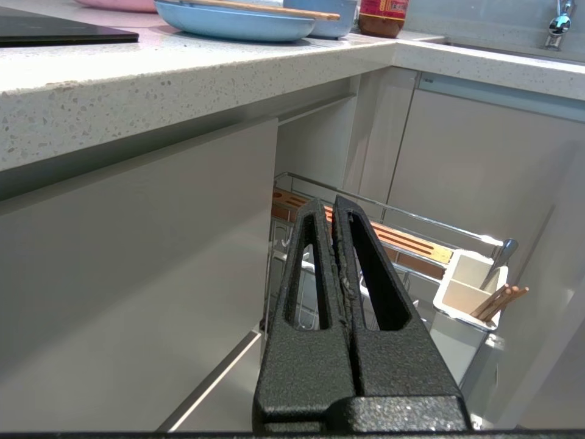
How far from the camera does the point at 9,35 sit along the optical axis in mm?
284

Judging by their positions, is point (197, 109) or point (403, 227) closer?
point (197, 109)

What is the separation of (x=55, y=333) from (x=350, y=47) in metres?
0.478

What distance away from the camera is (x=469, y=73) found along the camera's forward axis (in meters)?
0.658

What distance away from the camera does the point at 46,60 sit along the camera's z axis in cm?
25.0

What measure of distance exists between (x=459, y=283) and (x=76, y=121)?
503mm

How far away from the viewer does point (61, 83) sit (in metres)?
0.207

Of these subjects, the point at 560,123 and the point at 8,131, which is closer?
the point at 8,131

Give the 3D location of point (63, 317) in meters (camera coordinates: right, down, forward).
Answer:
(-0.172, 0.073, 0.291)

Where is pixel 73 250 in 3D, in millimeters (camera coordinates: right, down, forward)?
(-157, 22, 280)

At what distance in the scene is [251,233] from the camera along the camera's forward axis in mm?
509

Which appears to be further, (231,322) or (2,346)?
(231,322)

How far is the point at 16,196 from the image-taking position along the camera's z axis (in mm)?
241

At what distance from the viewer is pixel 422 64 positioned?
688 mm

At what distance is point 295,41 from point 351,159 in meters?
0.315

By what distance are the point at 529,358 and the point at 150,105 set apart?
485 millimetres

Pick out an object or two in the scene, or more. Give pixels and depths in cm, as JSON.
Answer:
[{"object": "rack", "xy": [393, 210], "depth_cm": 80.8}, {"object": "metal handle", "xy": [502, 255], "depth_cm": 58.7}, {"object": "caddy", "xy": [466, 286], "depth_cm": 54.7}]

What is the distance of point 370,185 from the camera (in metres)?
0.841
